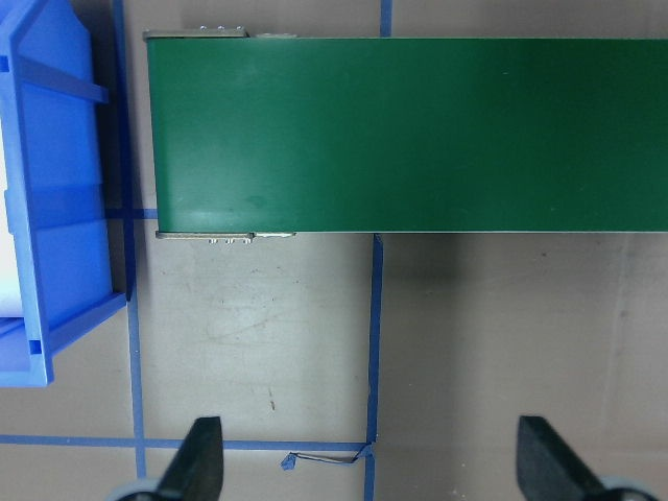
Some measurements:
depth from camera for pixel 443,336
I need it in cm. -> Approximately 48.6 centimeters.
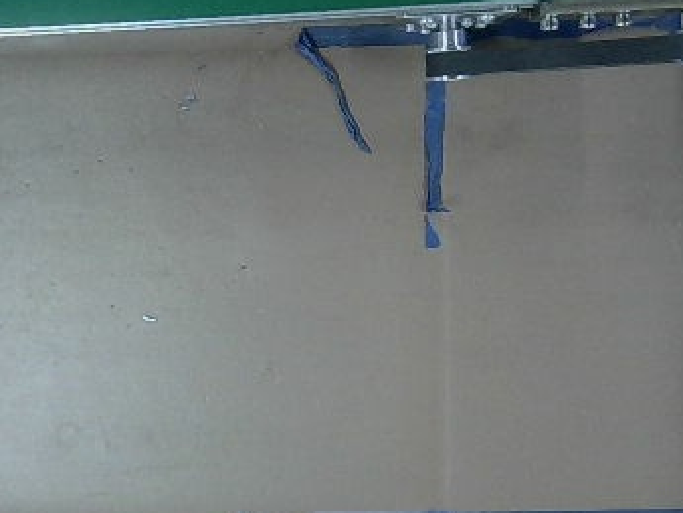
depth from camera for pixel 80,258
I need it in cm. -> Approximately 44.9 centimeters.
